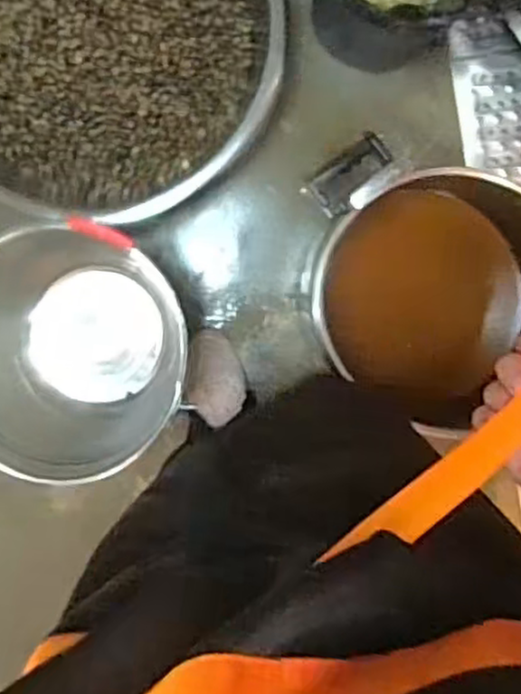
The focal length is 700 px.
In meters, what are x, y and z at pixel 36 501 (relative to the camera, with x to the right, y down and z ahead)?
(-0.378, 0.253, 1.177)

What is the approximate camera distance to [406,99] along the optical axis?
1086 millimetres

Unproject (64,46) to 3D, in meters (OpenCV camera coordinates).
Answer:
(-0.305, -0.471, 1.004)

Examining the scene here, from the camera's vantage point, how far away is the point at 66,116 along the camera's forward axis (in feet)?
3.485

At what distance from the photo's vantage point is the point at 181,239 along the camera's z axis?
1.178 m

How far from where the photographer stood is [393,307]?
3.878ft

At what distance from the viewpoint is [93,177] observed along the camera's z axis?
108.8 cm

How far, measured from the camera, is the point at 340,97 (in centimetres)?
107.5

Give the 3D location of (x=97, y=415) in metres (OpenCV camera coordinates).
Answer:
(-0.257, 0.101, 1.086)

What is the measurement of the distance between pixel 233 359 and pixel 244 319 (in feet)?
0.305

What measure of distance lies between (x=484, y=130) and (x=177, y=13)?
53.2 centimetres

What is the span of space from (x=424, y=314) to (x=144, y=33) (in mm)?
628

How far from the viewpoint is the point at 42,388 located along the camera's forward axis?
107.5 centimetres

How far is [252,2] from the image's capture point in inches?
40.60

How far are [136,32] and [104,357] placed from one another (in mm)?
524

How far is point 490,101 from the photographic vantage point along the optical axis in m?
1.136

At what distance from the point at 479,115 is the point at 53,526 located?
0.977 metres
